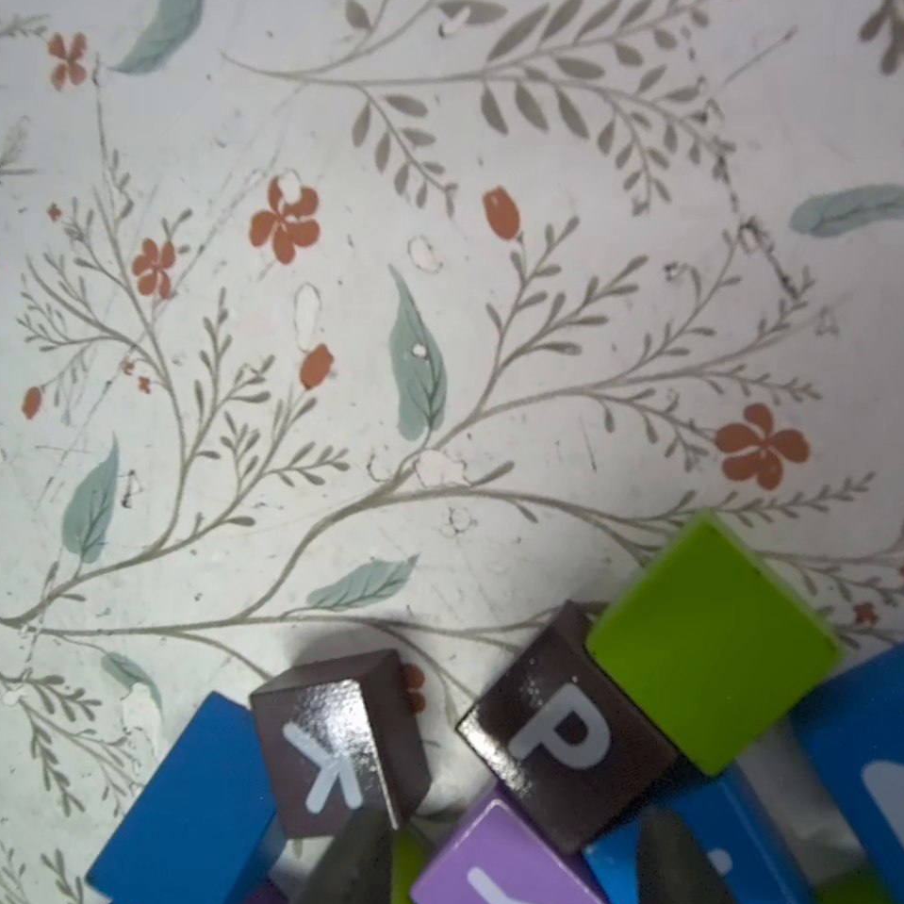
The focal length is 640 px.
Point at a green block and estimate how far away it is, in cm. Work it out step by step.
Position in the image: (713, 647)
Endpoints: (643, 712), (779, 578)
Size in the image = √((779 - 643)² + (712 - 578)²) = 191 px
Real size ≈ 3.1 cm
Depth = focal length · real size / size in the image = 640 · 3.1 / 191 = 10.4 cm
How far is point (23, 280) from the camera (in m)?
0.157
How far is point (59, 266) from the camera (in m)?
0.154
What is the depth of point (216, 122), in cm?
13.7
